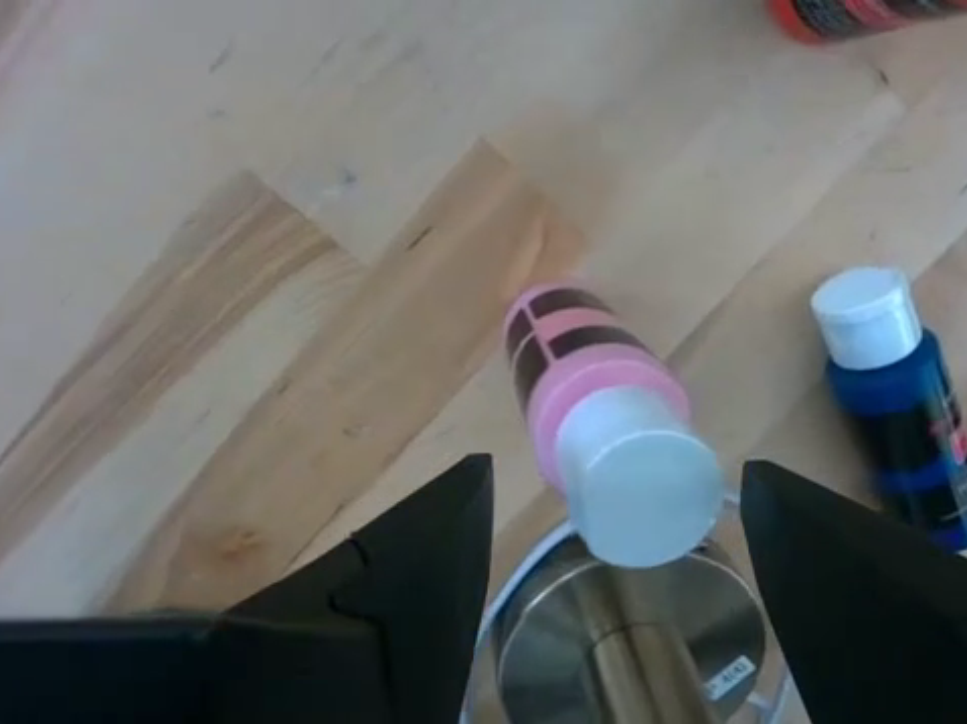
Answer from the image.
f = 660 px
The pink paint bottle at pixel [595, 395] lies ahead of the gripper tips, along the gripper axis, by 0.016 m.
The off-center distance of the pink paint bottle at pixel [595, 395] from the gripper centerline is 0.004 m to the left.
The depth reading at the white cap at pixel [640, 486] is 0.108 m.
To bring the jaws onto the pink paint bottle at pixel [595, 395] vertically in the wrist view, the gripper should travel 0.010 m up.
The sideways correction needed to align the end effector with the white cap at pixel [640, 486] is 0.003 m to the right.
